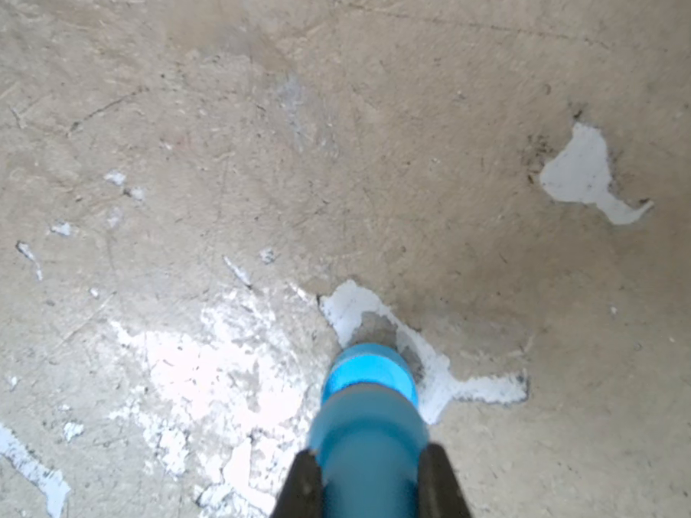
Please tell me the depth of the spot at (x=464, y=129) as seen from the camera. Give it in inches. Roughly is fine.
I'd estimate 5 inches.
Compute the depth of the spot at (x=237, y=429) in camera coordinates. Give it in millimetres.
Depth: 156 millimetres.
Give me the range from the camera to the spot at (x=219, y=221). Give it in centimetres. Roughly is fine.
14 centimetres, roughly.
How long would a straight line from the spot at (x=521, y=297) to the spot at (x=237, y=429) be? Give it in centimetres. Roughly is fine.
Best guess: 9 centimetres.
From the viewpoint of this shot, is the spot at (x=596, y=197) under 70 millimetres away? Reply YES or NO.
NO.
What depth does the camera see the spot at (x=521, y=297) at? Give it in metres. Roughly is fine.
Depth: 0.15 metres.
